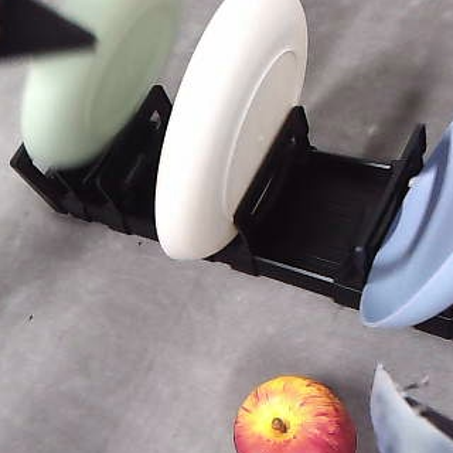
Please state the horizontal and vertical adjustment that aligns the gripper's axis with the plate at x=242, y=81. 4.9 cm to the right, 4.5 cm up.
Determine the displacement, expressed in the gripper frame, that brings the fingertips to the apple at x=296, y=442. 8.1 cm to the right, 15.1 cm down, 19.6 cm forward.
How far away does the plate at x=242, y=81 sit from the point where this was shot? 36.6 cm.
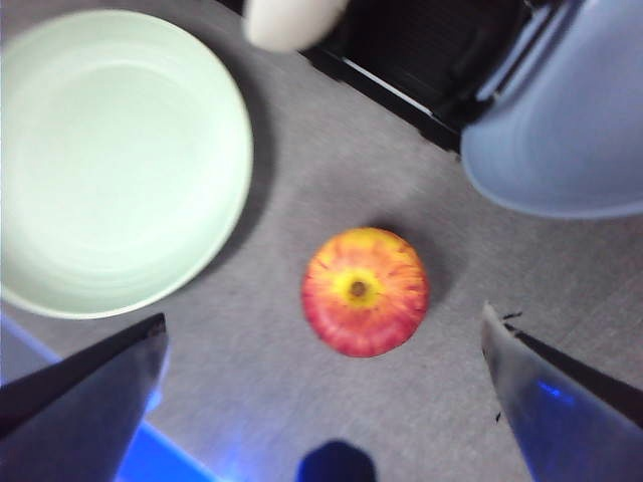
Please state the horizontal and vertical adjustment that aligns the gripper's axis with the plate at x=128, y=135. 13.8 cm to the left, 2.6 cm up.
How far away does the plate at x=128, y=135 sit from the point where this was shot? 31.3 cm.
